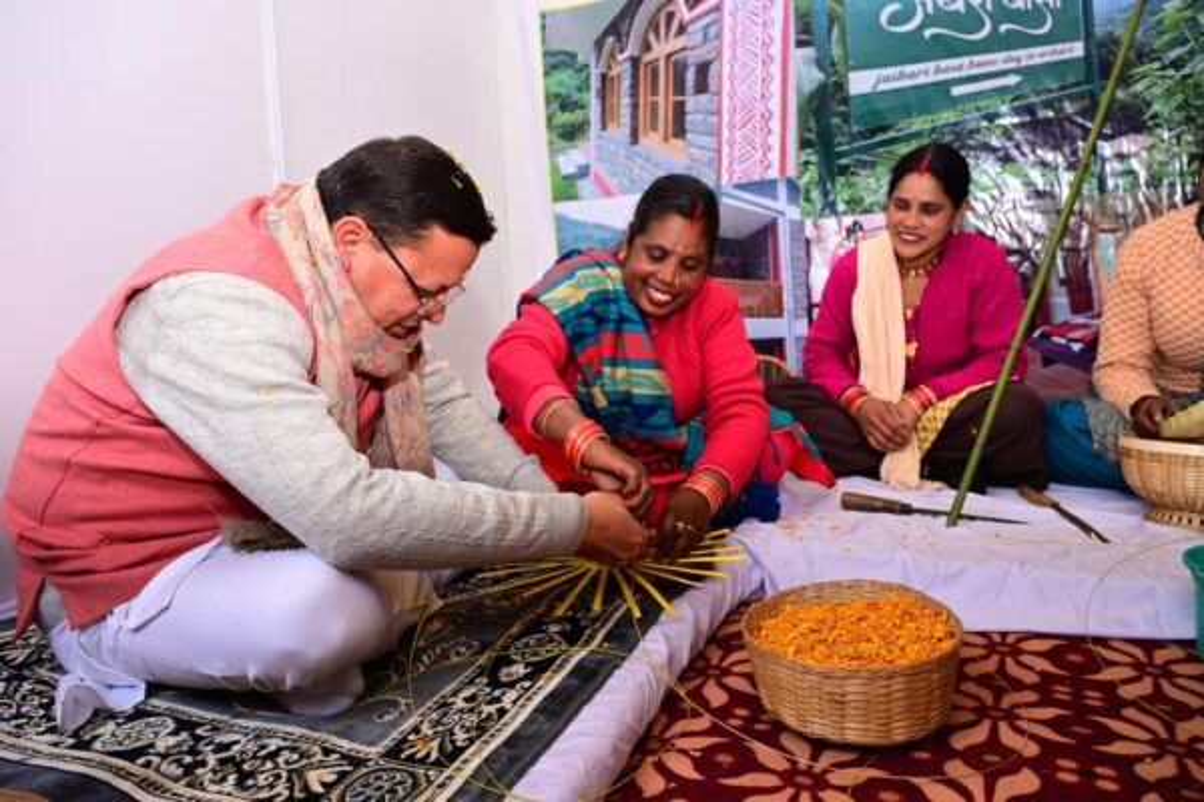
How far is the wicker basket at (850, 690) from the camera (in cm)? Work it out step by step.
Endpoints: (743, 641), (962, 641)
True size: about 37.9 cm
Size in the image = 962 - 743 = 219 px
Focal length: about 930 px
Distance = focal length * true size / size in the image = 930 * 37.9 / 219 = 160.9 cm
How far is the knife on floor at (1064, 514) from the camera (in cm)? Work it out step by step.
Endpoints: (1018, 488), (1110, 541)
True size: about 33.1 cm
Size in the image = sqrt((1110 - 1018)^2 + (541 - 488)^2) = 106 px
Distance = focal length * true size / size in the image = 930 * 33.1 / 106 = 290.4 cm
